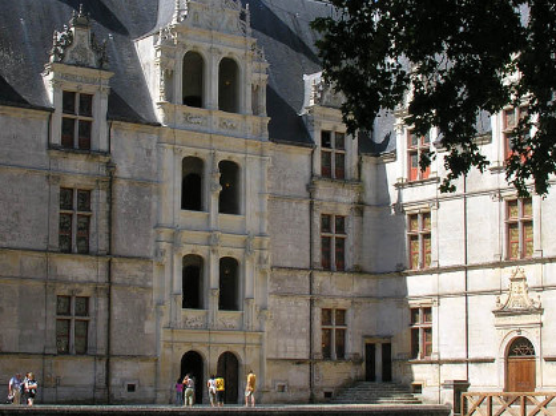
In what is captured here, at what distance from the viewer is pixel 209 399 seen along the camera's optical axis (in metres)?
36.8

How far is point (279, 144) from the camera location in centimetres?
3993

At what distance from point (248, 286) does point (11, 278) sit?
26.4ft

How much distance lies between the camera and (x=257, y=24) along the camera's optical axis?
43.7 metres

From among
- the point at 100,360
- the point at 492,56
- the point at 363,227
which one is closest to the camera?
the point at 492,56

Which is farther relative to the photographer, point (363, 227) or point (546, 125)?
point (363, 227)

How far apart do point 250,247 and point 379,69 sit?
20.6 meters

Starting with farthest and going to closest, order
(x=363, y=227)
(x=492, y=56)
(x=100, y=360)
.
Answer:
(x=363, y=227) → (x=100, y=360) → (x=492, y=56)

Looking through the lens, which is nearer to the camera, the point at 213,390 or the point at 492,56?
the point at 492,56

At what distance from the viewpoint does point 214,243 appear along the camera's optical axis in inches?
1485

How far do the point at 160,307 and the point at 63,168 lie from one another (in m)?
5.27

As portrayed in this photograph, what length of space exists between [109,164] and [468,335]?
1249 cm

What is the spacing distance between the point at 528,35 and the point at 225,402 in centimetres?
2292

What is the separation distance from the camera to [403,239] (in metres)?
41.0

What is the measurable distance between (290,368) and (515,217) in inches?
348

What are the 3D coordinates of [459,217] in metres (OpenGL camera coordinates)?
(5.81, -0.29, -38.43)

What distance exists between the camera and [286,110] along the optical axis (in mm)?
41470

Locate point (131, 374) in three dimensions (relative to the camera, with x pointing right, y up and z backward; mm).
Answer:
(-4429, -5003, -35762)

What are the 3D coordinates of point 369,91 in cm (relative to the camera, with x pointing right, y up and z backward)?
(132, 171, -1731)

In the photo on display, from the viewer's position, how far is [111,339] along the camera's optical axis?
3539 cm

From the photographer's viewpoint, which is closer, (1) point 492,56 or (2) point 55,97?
(1) point 492,56

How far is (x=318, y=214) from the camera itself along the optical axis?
40634 millimetres

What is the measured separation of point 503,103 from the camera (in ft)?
56.9
